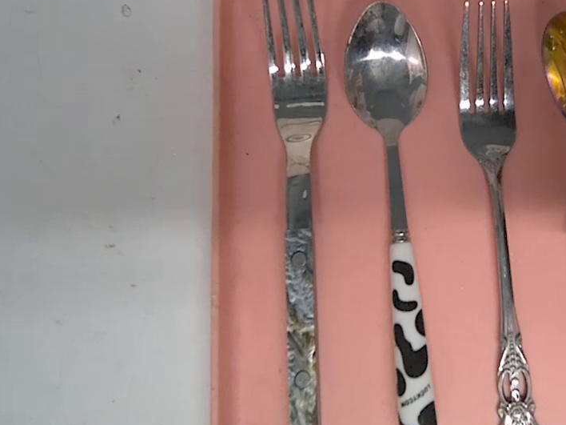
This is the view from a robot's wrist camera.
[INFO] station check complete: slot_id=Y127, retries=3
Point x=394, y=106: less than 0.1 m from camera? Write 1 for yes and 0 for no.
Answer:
0
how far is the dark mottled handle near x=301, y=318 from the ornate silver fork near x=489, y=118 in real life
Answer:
0.117 m
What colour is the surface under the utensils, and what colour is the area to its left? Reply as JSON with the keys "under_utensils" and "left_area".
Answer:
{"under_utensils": "pink", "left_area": "white"}
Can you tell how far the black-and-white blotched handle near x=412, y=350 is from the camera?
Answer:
0.225 m
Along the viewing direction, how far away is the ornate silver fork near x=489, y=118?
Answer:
0.235 m
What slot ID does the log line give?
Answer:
The log line gives the slot ID as Y127.
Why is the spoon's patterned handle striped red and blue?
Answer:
It isn't; it's white with black blotches.
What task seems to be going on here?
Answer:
Sorting or laying out cutlery
